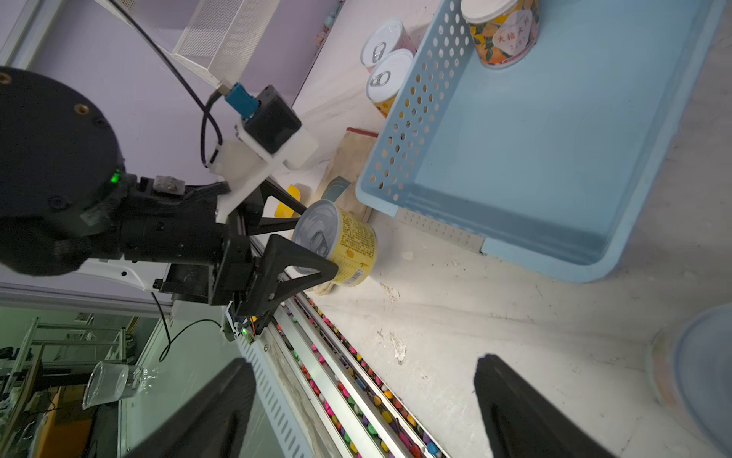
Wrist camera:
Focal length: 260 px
> In the camera on the hand, the short round yellow-labelled tin at column 501, row 21 is how much up or down from the gripper center line?
up: 0.143 m
> how far ahead along the gripper direction is the shallow light blue plastic basket at column 522, row 153
about 0.204 m
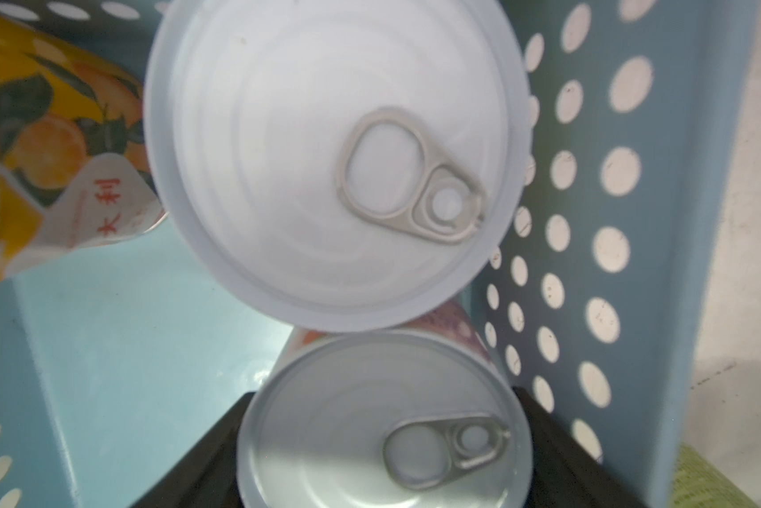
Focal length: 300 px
> how far ahead along the gripper direction is the light blue basket at column 118, row 353
about 0.032 m
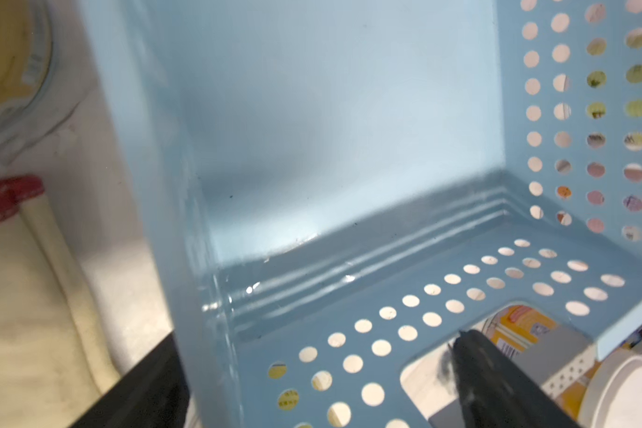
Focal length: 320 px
> how far ahead along the gripper direction is the light blue basket at column 338, row 128
about 0.091 m
